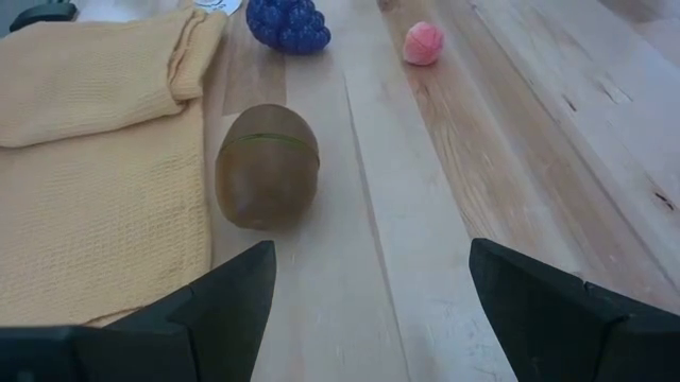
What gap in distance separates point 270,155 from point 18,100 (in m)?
0.218

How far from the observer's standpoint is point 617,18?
0.876 ft

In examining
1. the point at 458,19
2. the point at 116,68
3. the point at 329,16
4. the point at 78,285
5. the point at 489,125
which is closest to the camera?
the point at 78,285

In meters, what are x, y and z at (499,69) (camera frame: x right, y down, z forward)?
(0.112, -0.088, 0.244)

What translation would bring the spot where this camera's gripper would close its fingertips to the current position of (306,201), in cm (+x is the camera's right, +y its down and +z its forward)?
(-2.7, -1.5, 5.7)

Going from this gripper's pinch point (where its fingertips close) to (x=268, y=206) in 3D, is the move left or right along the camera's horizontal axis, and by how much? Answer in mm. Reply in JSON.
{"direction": "left", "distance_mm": 44}

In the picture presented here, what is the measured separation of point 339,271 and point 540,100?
172 millimetres

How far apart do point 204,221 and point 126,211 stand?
4.6 cm

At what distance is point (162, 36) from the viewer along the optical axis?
0.851 ft

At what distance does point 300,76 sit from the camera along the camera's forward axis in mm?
259

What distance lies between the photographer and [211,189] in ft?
0.664

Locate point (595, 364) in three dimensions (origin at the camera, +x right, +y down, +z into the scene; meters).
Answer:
(0.045, 0.030, 0.061)

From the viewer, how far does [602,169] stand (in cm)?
18.8

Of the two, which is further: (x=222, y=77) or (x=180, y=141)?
(x=222, y=77)

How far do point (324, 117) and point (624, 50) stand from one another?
219 mm

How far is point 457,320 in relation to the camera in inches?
5.86

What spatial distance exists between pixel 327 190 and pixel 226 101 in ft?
0.372

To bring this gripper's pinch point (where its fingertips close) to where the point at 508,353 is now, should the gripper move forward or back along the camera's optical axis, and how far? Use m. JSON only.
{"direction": "back", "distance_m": 0.022}

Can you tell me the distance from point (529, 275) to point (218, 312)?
6.8 cm

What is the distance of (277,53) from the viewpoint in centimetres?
28.0

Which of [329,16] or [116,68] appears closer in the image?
[116,68]

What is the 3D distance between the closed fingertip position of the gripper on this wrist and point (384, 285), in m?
0.058

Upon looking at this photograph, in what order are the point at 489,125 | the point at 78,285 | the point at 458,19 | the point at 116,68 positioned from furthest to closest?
1. the point at 458,19
2. the point at 116,68
3. the point at 489,125
4. the point at 78,285

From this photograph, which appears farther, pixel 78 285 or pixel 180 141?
pixel 180 141

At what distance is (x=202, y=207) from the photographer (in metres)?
0.186

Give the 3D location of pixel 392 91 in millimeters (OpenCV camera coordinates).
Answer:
(36, -71, 240)

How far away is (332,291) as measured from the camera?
0.529 feet
